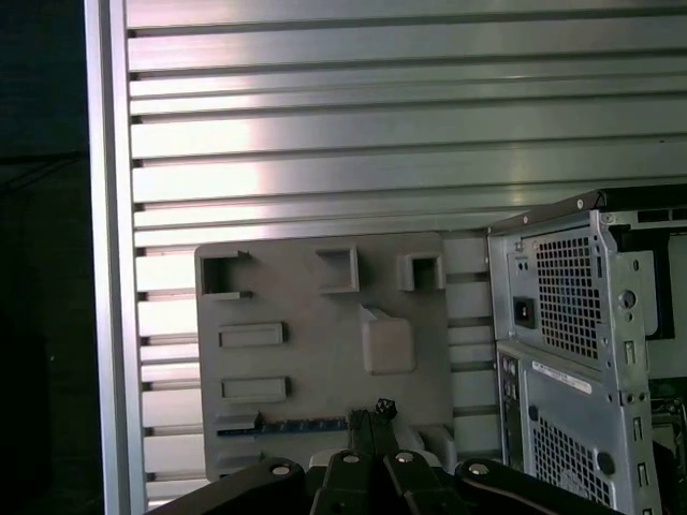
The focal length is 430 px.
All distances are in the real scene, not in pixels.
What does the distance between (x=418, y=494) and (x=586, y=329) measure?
210mm

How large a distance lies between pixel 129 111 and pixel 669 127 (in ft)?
1.633

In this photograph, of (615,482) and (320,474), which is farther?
(615,482)

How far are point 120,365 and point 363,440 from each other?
0.315m

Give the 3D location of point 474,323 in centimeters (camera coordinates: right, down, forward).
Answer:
(12.0, 5.4, 38.3)

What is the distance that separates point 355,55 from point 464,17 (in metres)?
0.107

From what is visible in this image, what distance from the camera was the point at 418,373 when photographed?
373 millimetres

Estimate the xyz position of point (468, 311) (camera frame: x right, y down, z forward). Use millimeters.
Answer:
(114, 43, 381)

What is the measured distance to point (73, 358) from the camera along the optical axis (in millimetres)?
1164

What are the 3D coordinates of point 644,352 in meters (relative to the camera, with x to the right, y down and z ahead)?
(0.152, 0.045, 0.211)

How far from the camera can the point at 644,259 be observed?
0.213 m

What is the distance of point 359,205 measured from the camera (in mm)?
383

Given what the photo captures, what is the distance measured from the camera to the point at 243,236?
380 millimetres

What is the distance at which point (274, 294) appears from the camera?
37.2 cm

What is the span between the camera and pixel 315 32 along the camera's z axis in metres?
0.386

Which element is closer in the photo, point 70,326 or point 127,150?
point 127,150

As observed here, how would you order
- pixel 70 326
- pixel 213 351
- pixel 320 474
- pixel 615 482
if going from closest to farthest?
pixel 320 474, pixel 615 482, pixel 213 351, pixel 70 326

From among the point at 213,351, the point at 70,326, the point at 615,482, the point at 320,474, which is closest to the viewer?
the point at 320,474

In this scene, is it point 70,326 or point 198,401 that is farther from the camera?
point 70,326

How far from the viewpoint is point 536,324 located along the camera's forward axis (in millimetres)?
324

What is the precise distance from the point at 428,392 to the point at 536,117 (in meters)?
0.268

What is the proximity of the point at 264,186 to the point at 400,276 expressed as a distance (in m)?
0.145

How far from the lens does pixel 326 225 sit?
1.252ft
